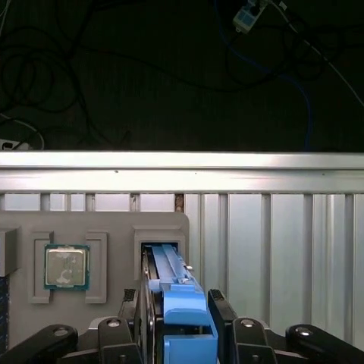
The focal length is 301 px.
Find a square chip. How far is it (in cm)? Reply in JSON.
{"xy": [66, 266], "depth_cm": 24.4}
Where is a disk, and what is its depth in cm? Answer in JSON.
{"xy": [172, 277], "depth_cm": 14.8}
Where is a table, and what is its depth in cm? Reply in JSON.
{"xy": [279, 250], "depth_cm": 27.5}
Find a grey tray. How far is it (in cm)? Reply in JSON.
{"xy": [117, 227], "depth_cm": 25.8}
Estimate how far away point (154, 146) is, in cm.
110.7
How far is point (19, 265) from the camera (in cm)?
25.3
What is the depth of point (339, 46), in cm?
113.4
